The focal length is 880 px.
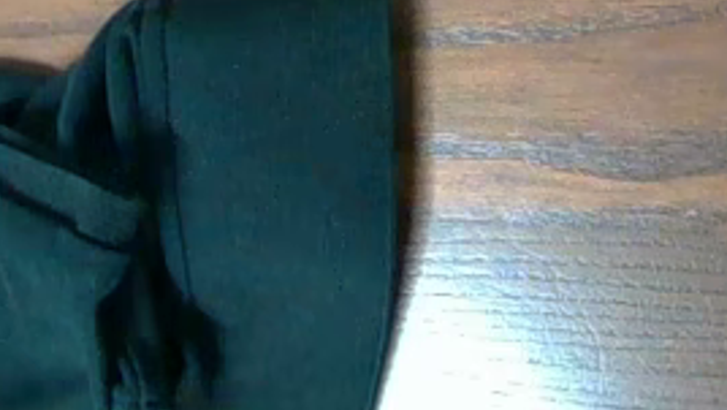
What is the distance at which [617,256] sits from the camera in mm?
238

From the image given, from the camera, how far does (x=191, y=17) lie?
24.6cm

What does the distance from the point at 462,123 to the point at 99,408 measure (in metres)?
0.132

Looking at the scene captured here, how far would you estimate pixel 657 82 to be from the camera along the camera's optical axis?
0.754ft

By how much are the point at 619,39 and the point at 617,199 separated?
0.040 metres

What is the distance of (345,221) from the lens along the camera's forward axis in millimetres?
247

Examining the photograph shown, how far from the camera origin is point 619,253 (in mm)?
238

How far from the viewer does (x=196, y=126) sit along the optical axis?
0.819 feet

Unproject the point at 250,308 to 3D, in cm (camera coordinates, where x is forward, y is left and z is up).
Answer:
(25.9, 3.4, -3.1)

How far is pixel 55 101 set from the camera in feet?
0.884

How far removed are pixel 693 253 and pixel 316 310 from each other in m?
0.103

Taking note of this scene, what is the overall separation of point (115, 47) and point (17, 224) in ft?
0.193

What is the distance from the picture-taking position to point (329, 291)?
25.3 centimetres

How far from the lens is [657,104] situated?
0.756 ft

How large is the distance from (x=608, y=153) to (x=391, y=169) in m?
0.056

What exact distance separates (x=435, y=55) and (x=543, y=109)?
0.032 m

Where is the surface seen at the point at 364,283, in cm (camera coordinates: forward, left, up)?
(25.1, 0.0, -2.3)

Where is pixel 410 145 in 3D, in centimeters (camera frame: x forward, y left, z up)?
(25.0, -1.3, 1.6)
